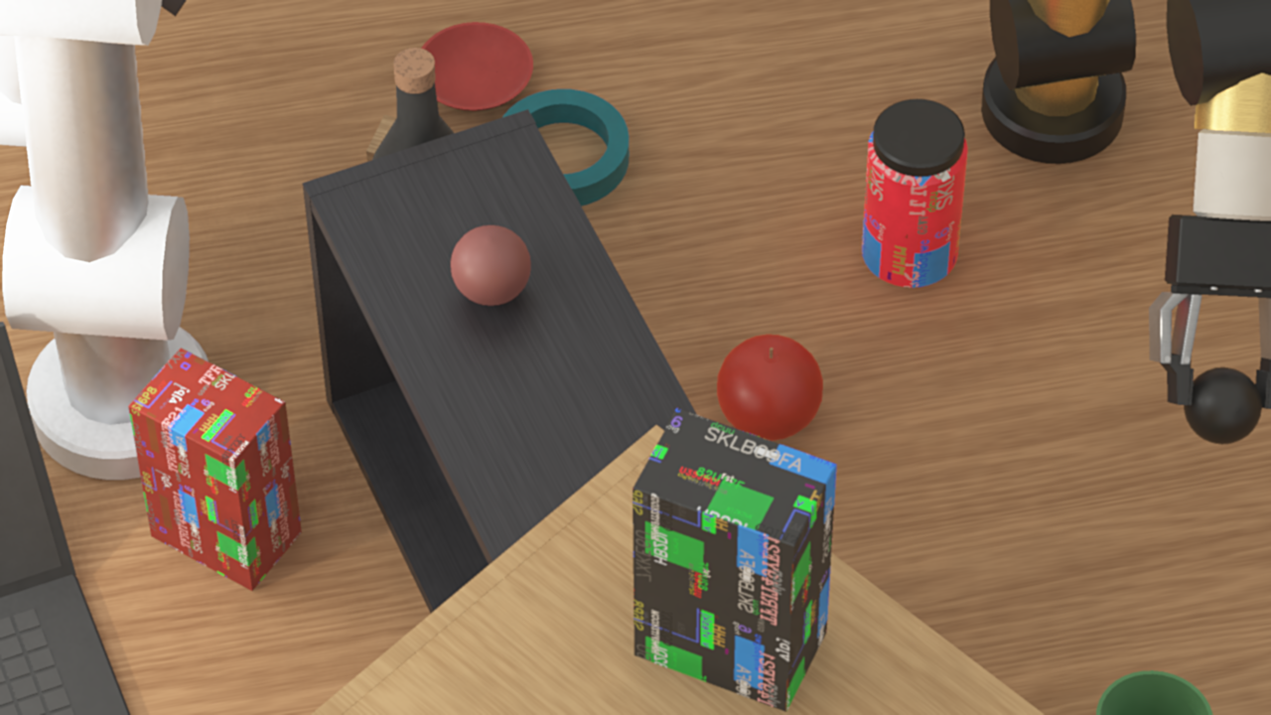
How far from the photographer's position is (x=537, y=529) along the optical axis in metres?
2.382

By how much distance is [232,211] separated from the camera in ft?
10.510

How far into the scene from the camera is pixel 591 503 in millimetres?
2394

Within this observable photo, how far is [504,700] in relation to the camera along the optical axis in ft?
7.571

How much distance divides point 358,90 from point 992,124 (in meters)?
0.526

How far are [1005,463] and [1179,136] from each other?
37.1 cm

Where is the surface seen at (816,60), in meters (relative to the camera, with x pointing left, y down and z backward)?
(-0.152, -0.249, -3.302)

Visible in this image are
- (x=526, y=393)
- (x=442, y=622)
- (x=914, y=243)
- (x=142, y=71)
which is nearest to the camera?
(x=442, y=622)

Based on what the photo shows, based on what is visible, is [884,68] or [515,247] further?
[884,68]

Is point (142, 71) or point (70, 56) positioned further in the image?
point (142, 71)

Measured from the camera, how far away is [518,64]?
3.286 metres

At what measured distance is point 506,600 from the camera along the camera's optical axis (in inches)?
92.57

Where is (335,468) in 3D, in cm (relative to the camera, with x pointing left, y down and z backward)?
(23.2, 8.5, -304.3)

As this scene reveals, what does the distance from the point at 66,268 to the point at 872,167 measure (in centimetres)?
63.2

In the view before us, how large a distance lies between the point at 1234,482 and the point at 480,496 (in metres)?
0.655

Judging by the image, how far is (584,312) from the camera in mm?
2803

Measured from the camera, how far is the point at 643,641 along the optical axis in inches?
90.89
